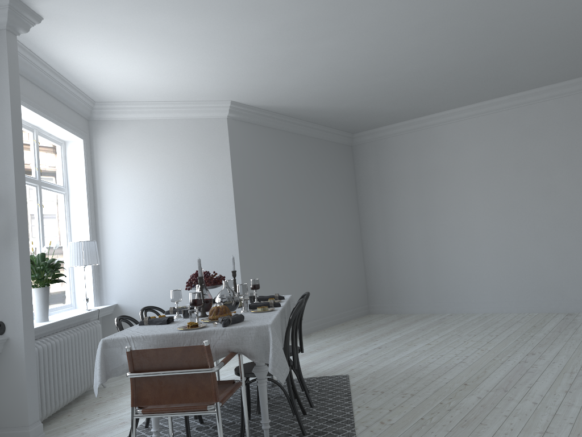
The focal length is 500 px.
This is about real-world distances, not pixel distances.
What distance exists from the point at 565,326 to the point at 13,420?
614 cm

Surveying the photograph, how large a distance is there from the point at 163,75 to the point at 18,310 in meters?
3.02

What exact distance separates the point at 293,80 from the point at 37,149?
3.02 meters

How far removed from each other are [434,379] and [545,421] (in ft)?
4.30

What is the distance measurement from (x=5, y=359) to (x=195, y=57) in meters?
3.28

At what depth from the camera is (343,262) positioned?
8811 mm

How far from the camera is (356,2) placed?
14.3 ft

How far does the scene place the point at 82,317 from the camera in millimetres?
5261

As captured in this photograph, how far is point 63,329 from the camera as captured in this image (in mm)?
4871

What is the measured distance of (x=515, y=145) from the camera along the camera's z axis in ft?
25.7

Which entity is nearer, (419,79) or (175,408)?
(175,408)

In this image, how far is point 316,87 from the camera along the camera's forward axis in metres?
6.53

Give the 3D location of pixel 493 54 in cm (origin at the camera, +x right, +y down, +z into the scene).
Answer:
(239, -193, 595)

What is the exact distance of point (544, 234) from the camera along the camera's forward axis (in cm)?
759

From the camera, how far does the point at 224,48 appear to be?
198 inches

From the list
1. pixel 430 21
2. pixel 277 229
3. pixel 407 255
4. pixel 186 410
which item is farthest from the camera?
pixel 407 255

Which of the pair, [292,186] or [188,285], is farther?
[292,186]

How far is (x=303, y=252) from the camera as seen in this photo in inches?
311

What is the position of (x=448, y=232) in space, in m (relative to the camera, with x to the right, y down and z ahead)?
(2.65, 0.23, 8.46)

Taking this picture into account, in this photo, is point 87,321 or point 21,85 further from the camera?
point 87,321

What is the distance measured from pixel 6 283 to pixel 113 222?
8.62 ft

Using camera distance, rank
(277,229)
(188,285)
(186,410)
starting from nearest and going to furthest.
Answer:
(186,410) → (188,285) → (277,229)

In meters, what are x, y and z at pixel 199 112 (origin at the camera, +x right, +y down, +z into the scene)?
(-1.21, -1.40, 6.68)
